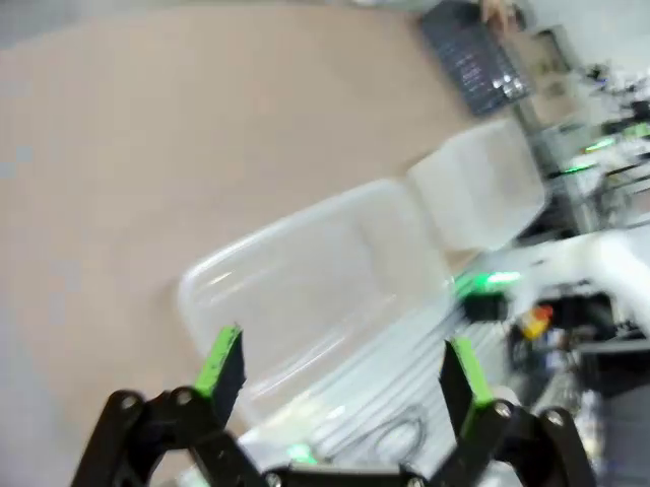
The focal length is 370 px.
<question>Find the depth of the surface at 52,26.</question>
<answer>The estimated depth of the surface at 52,26 from the camera is 34.7 cm.</answer>
<question>What is the depth value of the surface at 367,28?</question>
<answer>Measured from the camera, the surface at 367,28 is 68.1 cm away.</answer>
<question>depth from camera for the surface at 411,115</question>
<answer>From where the picture was taken, the surface at 411,115 is about 69.1 cm away.</answer>
<question>depth check: the surface at 501,99 vs the surface at 500,376, which is farther</question>
<answer>Of the surface at 501,99 and the surface at 500,376, the one with the larger depth is the surface at 500,376.</answer>
<question>Is the surface at 133,430 or is the surface at 322,285 the farther one from the camera?</question>
<answer>Of the surface at 133,430 and the surface at 322,285, the more remote from the camera is the surface at 322,285.</answer>
